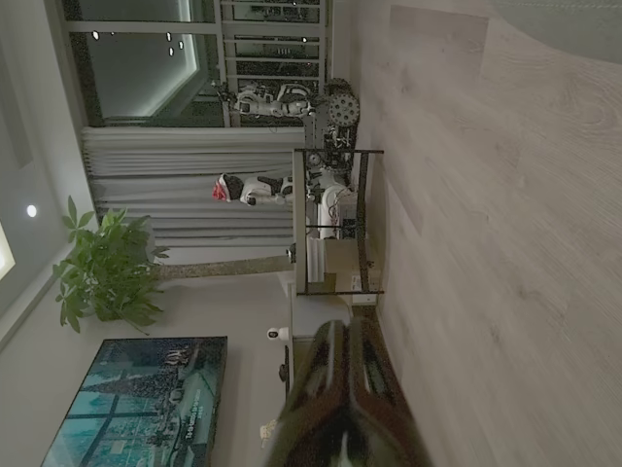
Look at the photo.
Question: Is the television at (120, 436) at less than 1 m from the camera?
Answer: No

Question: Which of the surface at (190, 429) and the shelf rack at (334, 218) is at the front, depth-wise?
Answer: The surface at (190, 429)

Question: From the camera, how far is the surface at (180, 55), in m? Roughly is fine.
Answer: 3.8 m

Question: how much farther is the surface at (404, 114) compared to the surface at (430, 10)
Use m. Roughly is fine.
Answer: 0.4 m

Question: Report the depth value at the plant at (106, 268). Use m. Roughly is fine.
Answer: 3.2 m

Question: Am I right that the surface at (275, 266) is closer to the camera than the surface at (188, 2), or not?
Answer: Yes

